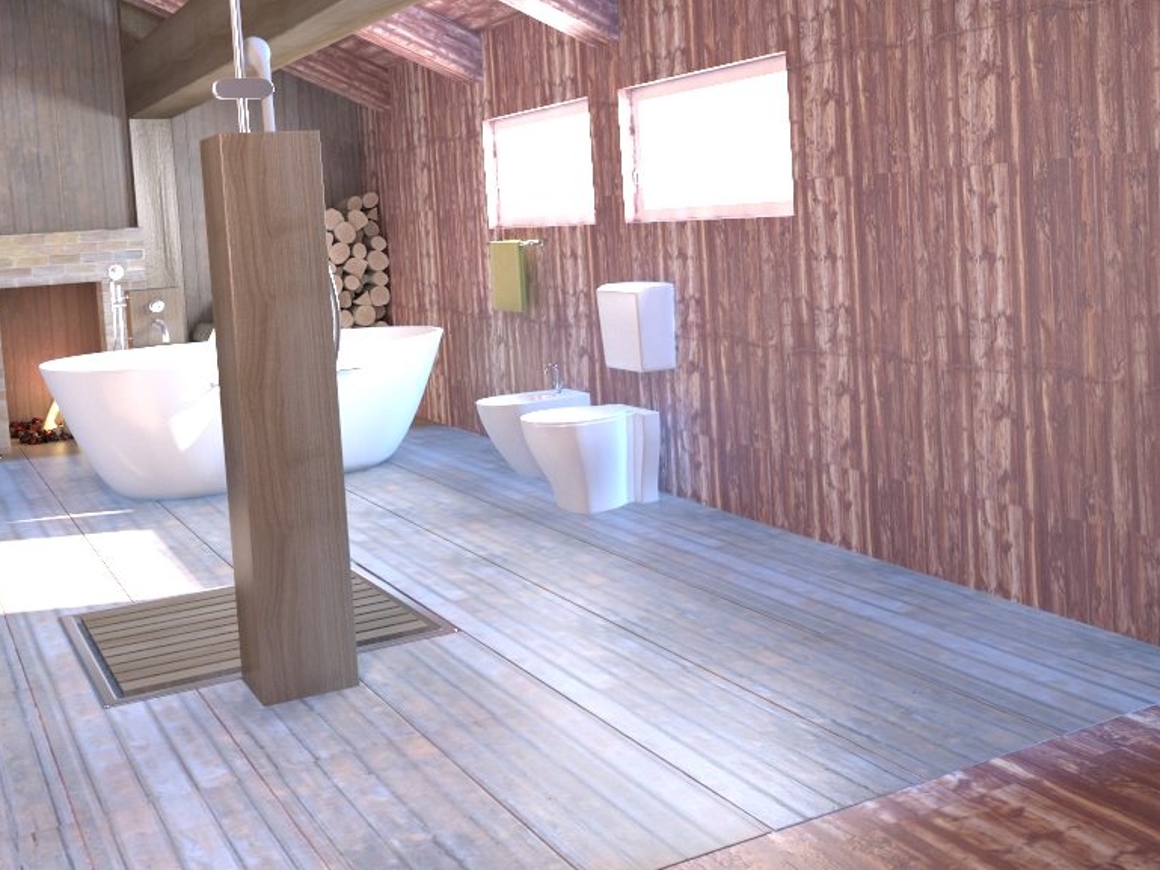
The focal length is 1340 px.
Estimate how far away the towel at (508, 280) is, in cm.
686.2
